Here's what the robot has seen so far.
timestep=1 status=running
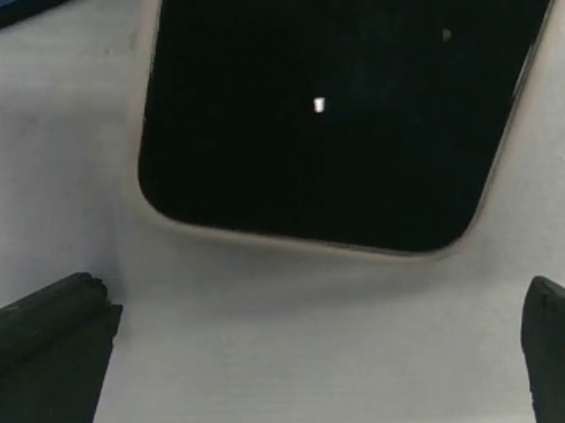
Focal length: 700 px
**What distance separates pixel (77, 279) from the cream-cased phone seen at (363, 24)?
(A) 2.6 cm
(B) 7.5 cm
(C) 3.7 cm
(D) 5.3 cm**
B

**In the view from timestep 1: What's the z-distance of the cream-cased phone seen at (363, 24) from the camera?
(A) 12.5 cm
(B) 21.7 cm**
A

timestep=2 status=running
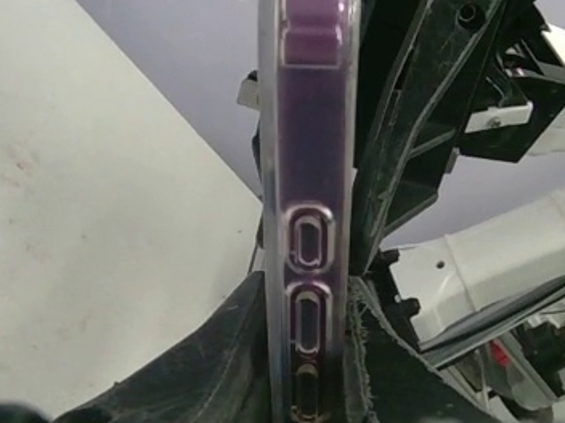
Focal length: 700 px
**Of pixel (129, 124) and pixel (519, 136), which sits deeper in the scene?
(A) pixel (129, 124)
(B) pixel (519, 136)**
A

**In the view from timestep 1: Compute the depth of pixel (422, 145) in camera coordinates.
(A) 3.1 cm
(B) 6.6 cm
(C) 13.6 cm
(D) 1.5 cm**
C

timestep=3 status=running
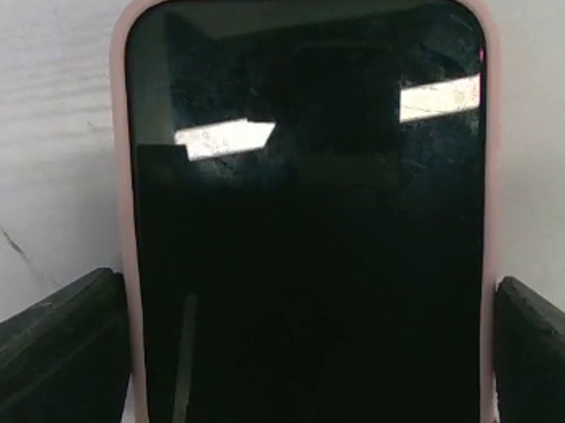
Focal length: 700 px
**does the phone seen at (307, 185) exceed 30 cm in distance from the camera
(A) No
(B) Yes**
A

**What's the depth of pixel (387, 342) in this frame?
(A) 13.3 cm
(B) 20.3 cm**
A

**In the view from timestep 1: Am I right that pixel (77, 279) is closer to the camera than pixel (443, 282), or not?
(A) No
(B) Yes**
B

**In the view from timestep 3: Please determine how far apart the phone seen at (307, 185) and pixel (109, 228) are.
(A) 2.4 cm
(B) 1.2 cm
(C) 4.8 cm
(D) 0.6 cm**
C

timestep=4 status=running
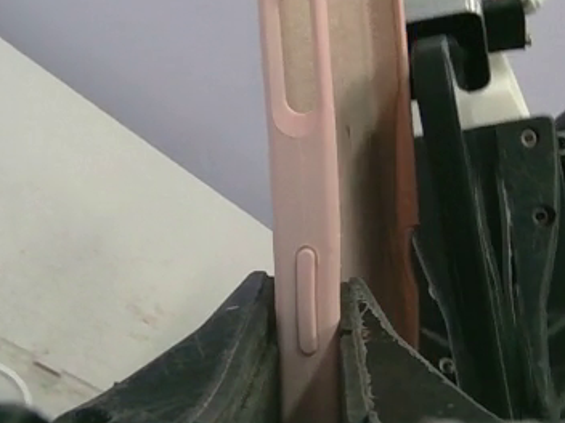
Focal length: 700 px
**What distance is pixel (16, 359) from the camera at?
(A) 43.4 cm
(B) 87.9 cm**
A

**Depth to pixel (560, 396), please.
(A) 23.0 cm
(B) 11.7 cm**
A

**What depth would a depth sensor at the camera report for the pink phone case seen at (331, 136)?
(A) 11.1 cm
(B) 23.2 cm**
A

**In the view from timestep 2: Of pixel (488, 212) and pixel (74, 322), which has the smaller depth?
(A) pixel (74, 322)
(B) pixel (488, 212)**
A

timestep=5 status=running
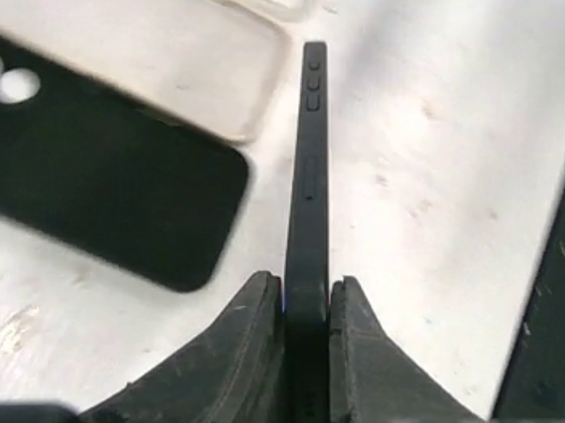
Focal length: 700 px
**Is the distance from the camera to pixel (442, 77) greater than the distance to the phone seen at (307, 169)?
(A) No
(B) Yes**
B

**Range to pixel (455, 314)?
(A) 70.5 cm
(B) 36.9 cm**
B

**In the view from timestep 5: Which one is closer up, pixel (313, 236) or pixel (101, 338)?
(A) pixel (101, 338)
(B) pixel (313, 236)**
B

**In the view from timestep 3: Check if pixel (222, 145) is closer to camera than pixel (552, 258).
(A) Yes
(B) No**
A

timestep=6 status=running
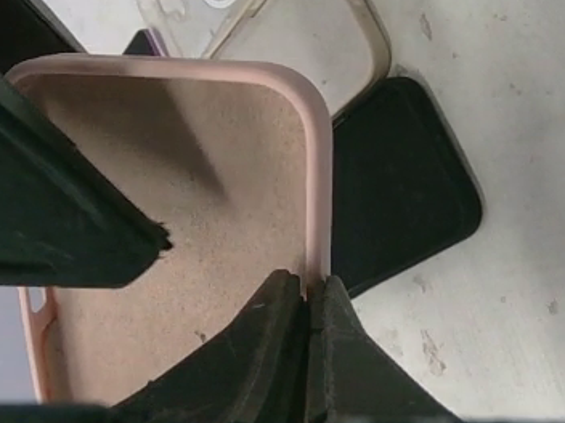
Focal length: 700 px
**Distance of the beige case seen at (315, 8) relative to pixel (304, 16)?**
0.9 cm.

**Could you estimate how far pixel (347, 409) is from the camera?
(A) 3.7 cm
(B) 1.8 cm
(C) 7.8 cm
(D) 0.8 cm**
C

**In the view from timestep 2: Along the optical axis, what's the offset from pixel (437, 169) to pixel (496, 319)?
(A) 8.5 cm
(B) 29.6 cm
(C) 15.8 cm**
B

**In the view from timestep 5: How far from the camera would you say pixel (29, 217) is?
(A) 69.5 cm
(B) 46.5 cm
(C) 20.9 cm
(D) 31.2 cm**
D

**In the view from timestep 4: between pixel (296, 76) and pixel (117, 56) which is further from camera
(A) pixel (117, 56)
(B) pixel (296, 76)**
A

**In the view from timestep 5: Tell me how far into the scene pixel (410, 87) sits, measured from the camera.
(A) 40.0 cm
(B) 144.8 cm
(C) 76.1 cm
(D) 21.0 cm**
A

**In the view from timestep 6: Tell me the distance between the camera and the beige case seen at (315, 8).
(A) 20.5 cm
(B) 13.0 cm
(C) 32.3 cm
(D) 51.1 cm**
C

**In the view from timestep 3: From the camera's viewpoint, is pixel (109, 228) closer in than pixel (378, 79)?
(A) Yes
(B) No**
B

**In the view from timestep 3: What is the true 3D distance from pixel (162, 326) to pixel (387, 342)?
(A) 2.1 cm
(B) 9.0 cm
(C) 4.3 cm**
C

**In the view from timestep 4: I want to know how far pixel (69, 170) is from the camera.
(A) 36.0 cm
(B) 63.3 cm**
B

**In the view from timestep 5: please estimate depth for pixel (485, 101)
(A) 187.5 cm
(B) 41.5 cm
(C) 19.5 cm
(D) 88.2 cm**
B

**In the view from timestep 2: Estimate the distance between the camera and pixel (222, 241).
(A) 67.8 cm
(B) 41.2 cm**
A

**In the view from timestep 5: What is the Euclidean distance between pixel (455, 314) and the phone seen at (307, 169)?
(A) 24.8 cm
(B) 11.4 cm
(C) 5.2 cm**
A

